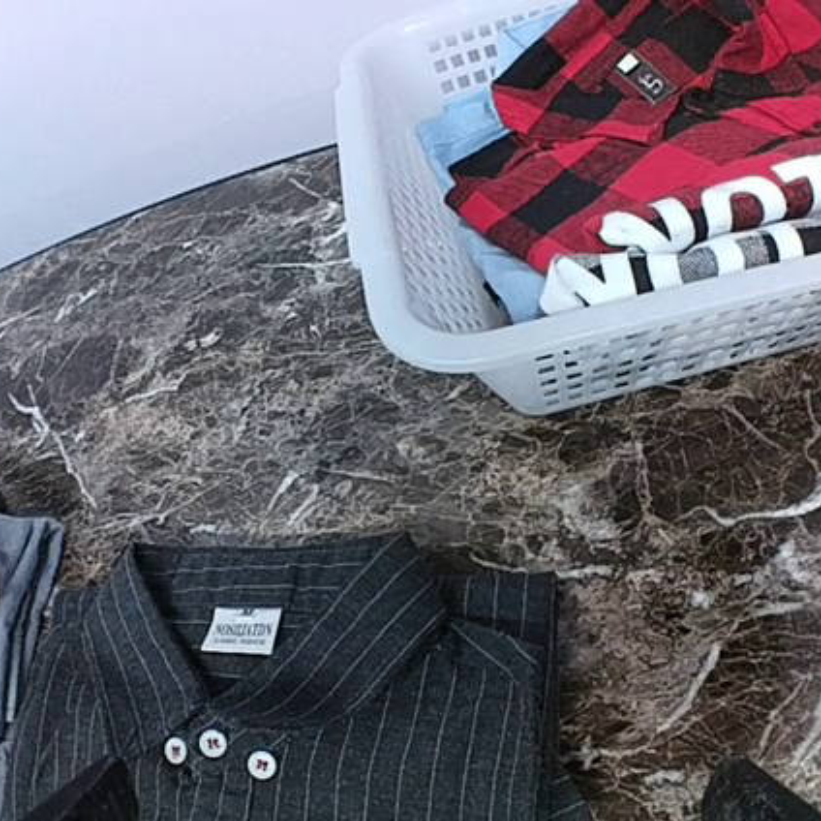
To remove the part of the plaid shirt @ (696, 117) from the shot by discarding one half, right or left, which half goes?
Right
Suppose a half-photo thumbnail must include the part of the plaid shirt @ (696, 117). Which half, left or right, should it show?
Right
